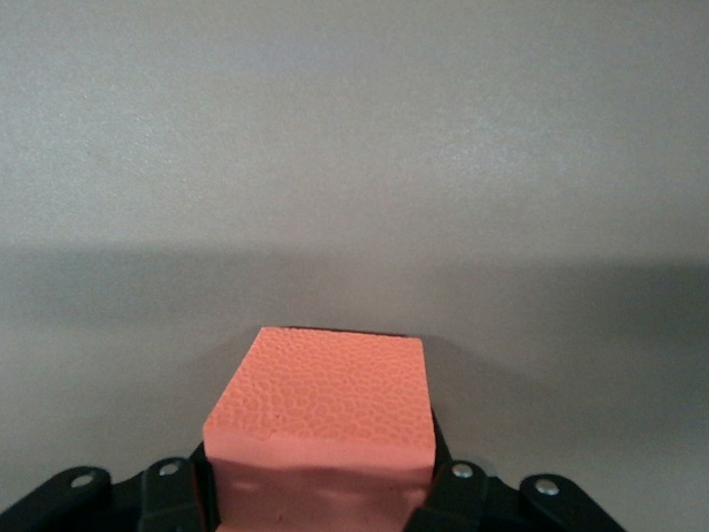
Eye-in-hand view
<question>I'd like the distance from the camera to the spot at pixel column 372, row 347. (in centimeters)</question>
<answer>16 centimeters</answer>
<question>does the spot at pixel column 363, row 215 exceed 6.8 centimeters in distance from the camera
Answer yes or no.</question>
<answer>yes</answer>
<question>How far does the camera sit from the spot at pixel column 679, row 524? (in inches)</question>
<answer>7 inches</answer>
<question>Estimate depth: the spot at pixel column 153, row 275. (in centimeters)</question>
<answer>17 centimeters</answer>
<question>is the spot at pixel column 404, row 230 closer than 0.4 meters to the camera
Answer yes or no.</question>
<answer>yes</answer>
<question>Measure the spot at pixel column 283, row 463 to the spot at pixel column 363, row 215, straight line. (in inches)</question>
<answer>4 inches</answer>
